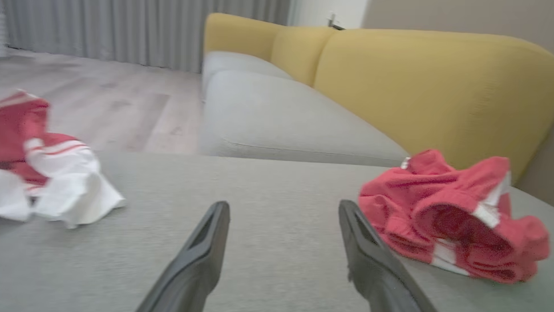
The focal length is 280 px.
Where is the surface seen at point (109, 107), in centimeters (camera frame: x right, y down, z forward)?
(-101.6, -29.5, 174.1)

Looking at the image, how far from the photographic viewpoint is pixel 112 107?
174.9 cm

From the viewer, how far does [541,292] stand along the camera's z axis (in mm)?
253

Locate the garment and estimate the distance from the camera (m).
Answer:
(453, 221), 0.258 m

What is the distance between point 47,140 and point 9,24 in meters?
3.847

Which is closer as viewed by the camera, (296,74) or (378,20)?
(378,20)

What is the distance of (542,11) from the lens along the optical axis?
0.844 metres

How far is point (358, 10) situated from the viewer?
190.5 centimetres

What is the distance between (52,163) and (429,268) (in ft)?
1.203

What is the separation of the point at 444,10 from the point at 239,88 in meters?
0.955

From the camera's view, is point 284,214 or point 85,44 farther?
point 85,44

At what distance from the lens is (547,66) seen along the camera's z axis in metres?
0.681

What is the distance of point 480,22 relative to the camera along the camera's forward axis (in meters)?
1.055

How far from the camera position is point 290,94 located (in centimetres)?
111.4

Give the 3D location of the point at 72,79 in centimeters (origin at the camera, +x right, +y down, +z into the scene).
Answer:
(-156.7, -58.4, 220.1)

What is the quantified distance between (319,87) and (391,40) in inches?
22.55

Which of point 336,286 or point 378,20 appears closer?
point 336,286

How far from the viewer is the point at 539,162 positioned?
78.1cm
